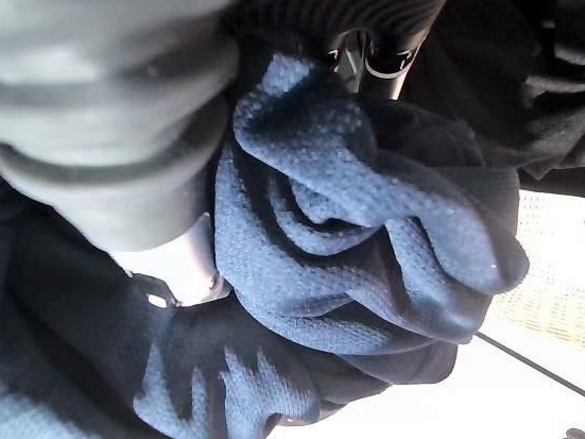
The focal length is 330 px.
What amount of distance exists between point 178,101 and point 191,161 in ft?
0.036

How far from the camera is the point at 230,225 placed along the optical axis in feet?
0.213

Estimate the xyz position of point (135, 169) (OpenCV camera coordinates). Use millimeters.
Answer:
(-28, -9, 58)

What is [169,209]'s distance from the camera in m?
0.065

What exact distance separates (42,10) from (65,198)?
31 mm

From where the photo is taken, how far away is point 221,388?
82 millimetres

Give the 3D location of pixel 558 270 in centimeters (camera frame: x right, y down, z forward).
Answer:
(30.8, 6.0, 41.1)

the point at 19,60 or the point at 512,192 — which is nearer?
the point at 19,60

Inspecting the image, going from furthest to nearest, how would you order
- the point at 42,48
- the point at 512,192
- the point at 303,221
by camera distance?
the point at 512,192 → the point at 303,221 → the point at 42,48

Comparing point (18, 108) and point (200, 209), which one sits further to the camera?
point (200, 209)

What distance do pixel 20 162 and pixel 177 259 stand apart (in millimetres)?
33

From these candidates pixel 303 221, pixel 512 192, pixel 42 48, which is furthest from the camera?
pixel 512 192

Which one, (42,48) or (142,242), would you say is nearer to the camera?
(42,48)

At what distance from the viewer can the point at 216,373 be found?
0.082 meters

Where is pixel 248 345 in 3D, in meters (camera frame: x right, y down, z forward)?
(-0.012, 0.033, 0.087)

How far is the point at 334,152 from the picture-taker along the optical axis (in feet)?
0.187

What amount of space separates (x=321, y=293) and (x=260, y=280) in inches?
0.48

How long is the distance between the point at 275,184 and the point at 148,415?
63mm

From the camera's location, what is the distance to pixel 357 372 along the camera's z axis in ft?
0.309

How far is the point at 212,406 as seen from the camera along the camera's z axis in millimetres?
80

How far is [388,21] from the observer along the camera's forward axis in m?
0.073

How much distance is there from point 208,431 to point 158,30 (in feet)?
0.276

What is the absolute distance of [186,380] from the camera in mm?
80
